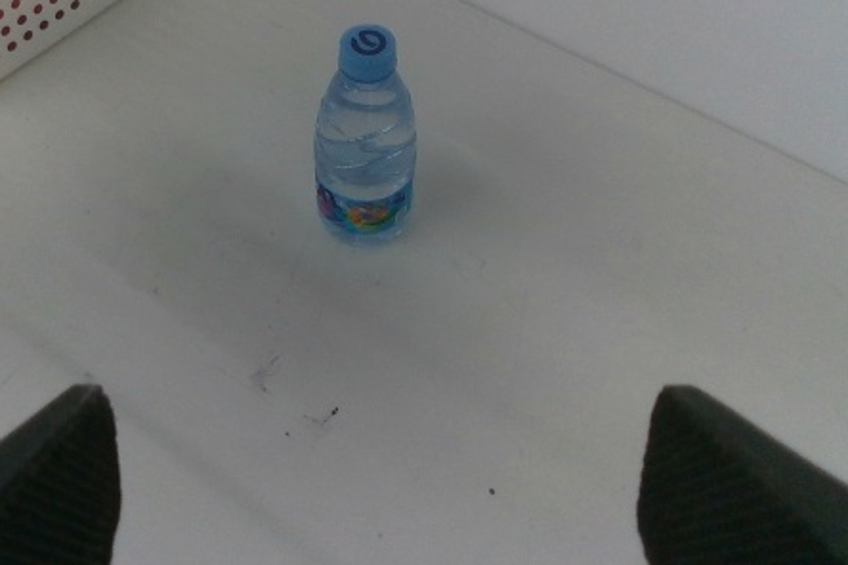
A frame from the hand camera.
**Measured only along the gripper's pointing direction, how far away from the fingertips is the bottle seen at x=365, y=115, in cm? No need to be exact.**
About 38 cm

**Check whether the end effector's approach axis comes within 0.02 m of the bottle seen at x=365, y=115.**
No

